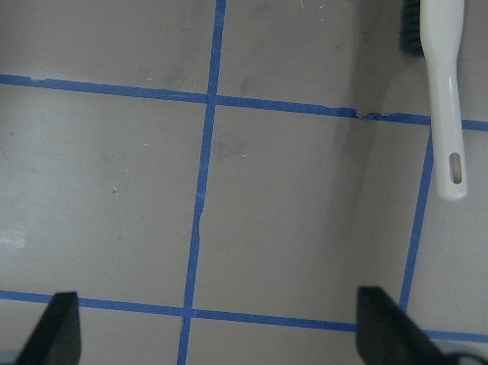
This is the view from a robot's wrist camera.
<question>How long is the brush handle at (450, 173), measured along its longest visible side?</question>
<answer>I'd guess 4.8 in.</answer>
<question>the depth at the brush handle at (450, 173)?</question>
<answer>It's about 15.7 in away.</answer>
